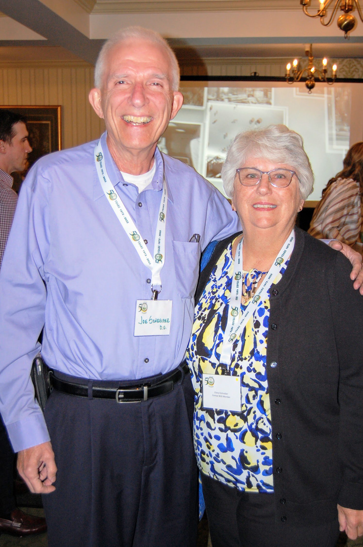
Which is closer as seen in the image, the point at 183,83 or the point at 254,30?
the point at 254,30

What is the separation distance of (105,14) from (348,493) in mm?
5924

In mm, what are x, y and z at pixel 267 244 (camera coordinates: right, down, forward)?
(295, -102, 1568)

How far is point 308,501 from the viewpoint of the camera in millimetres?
1398

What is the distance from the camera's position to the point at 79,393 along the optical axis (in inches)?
56.0

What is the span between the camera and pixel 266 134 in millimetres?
1531

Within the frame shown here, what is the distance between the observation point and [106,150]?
1.54m

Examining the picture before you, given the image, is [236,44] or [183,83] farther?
[183,83]

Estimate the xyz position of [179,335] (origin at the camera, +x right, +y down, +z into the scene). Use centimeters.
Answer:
(-1, 21, 152)

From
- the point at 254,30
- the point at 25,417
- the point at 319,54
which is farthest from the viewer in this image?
the point at 319,54

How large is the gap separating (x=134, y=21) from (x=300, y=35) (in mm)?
2034

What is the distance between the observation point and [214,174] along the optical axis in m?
7.23

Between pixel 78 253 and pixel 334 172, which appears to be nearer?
pixel 78 253

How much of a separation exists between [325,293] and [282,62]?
669cm

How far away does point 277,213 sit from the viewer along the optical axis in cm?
152

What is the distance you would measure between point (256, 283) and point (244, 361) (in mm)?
284

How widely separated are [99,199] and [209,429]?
0.83 m

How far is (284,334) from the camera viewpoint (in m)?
1.39

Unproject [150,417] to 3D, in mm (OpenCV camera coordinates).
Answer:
(-98, 461, 1456)

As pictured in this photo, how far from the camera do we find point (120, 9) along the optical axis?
5559mm

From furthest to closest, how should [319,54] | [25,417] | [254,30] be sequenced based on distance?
[319,54] → [254,30] → [25,417]

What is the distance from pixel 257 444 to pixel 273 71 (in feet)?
22.8

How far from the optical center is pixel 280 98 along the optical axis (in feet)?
23.0
